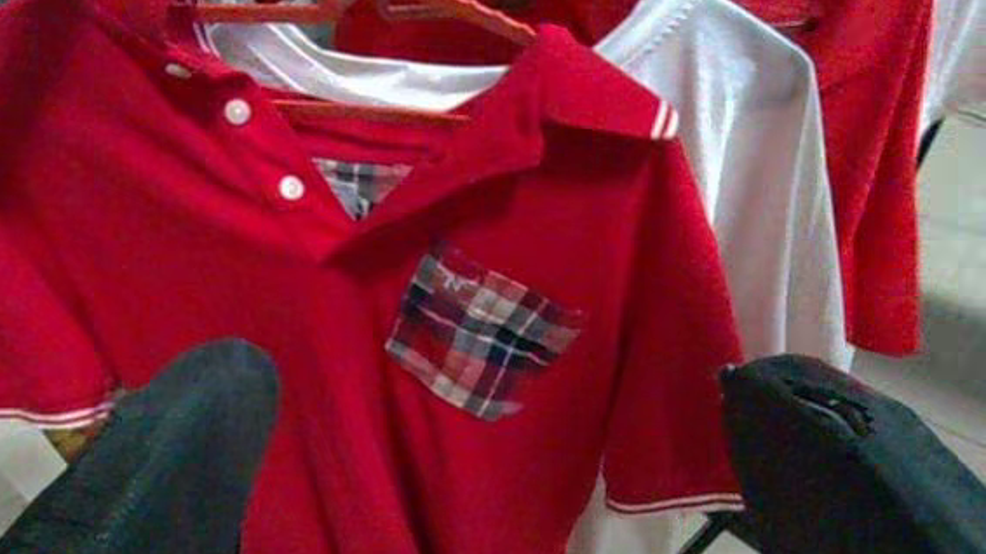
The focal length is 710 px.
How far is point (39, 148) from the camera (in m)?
0.334
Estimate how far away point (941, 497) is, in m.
0.065
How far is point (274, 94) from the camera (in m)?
0.332
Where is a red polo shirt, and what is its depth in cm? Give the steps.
Position in the image: (396, 344)
Opposite edges: (7, 5), (592, 487)
Span in the image = √((592 - 7)² + (487 - 5)²) = 758 px
Physical span ≈ 40.2 cm
Distance = focal length × physical span / span in the image = 710 × 40.2 / 758 = 37.7 cm
